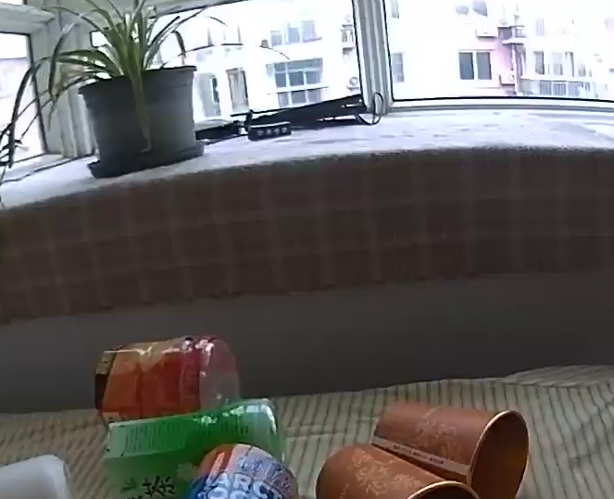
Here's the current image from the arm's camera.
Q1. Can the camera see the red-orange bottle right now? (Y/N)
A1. Y

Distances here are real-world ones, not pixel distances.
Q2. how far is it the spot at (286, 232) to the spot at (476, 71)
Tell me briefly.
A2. Just about 904 mm.

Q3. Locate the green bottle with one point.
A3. (190, 446)

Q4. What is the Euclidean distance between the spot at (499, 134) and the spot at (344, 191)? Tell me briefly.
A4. It comes to 203 mm.

